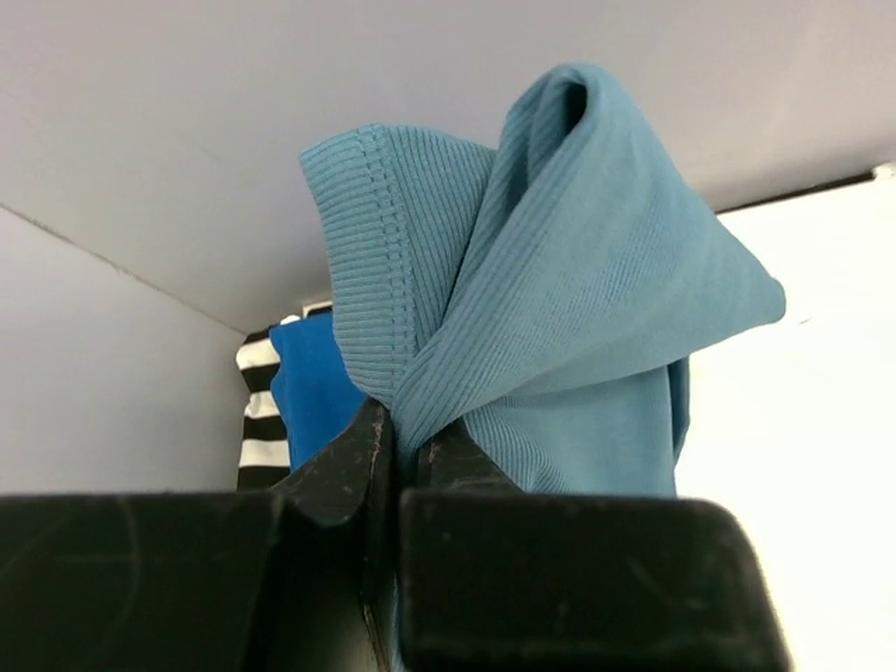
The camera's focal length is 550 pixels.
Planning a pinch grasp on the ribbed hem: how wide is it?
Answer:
1.7 centimeters
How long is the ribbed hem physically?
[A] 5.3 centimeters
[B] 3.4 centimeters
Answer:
[A] 5.3 centimeters
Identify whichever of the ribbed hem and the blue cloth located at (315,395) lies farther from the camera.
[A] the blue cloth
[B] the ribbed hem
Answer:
[A] the blue cloth
